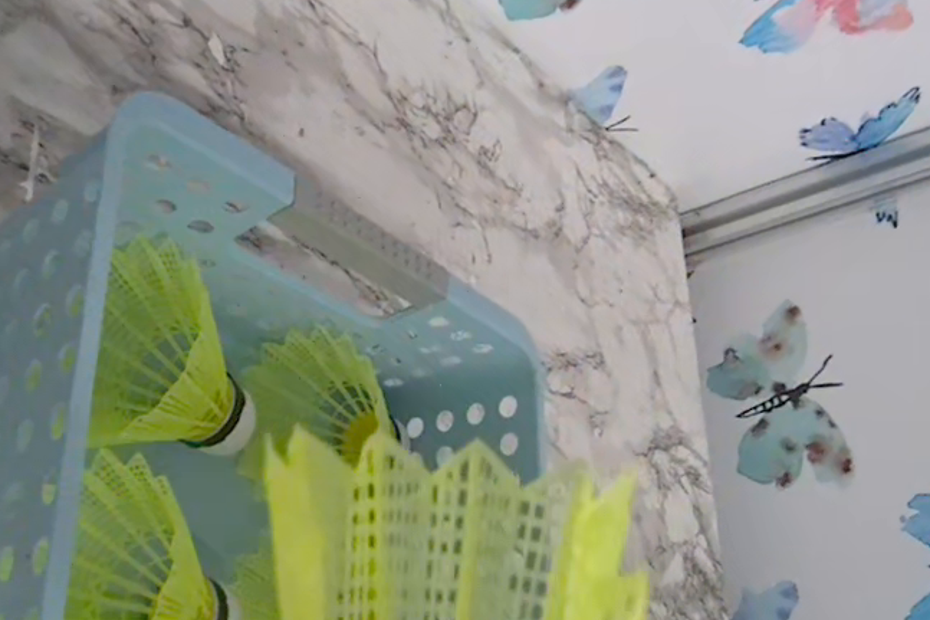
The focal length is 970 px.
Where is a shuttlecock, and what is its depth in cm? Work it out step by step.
Pixel: (164, 387)
Opposite edges: (172, 440), (185, 252)
Size in pixels = √((185 - 172)² + (440 - 252)²) = 188 px
Real size ≈ 5.5 cm
Distance = focal length × real size / size in pixels = 970 × 5.5 / 188 = 28.4 cm
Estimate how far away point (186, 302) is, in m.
0.292
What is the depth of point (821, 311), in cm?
81.1
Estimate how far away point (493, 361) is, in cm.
39.9
